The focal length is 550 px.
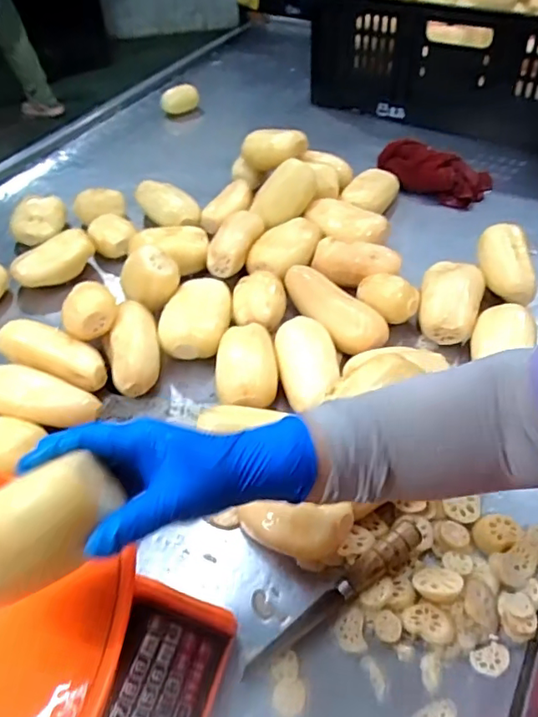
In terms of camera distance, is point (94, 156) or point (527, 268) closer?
point (527, 268)

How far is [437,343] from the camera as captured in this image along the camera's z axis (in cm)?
72.4

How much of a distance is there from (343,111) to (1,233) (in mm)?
774

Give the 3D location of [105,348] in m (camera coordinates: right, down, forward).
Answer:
(-0.215, -0.013, 0.723)

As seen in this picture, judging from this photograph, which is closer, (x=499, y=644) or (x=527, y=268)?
(x=499, y=644)

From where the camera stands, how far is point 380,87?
1.126 metres

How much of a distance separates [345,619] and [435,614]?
0.081 m

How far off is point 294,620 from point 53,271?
2.010ft

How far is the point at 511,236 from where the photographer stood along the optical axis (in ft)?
2.563

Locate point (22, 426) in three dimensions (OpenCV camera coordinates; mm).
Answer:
(-278, 77, 618)

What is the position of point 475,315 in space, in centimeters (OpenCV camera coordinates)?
(27.1, -5.6, 71.9)

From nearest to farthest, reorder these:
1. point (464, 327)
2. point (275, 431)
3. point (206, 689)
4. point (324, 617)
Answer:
point (275, 431) → point (206, 689) → point (324, 617) → point (464, 327)

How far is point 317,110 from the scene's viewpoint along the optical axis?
1254 mm

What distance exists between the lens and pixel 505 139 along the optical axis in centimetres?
107.2

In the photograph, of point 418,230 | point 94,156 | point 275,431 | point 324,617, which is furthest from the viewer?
point 94,156

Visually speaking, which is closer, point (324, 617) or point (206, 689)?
point (206, 689)

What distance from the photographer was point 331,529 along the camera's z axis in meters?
0.492

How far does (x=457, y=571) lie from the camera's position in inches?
20.50

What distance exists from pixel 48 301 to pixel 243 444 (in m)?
0.616

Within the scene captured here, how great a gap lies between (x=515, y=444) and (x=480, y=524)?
0.696ft

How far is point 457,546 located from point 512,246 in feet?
1.454

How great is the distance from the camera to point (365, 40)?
113.7 centimetres

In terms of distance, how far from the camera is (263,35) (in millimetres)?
1681
